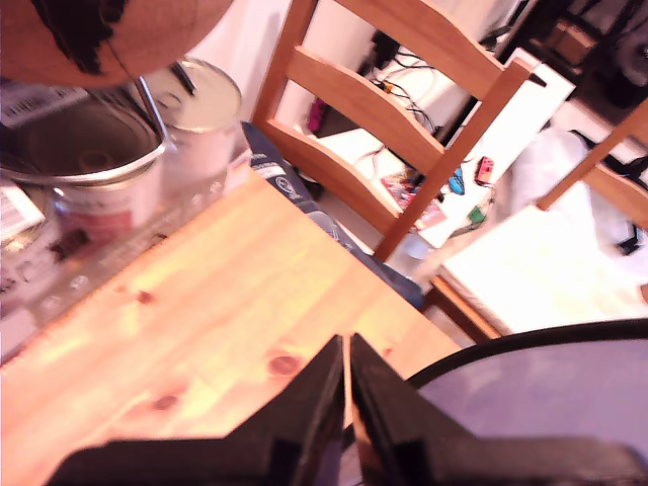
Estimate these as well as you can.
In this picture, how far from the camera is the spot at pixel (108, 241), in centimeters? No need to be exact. Maybe 40 cm.
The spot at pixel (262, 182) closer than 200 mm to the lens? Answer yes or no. No.
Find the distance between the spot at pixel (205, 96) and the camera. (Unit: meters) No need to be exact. The spot at pixel (205, 96) sits about 0.45 m away.
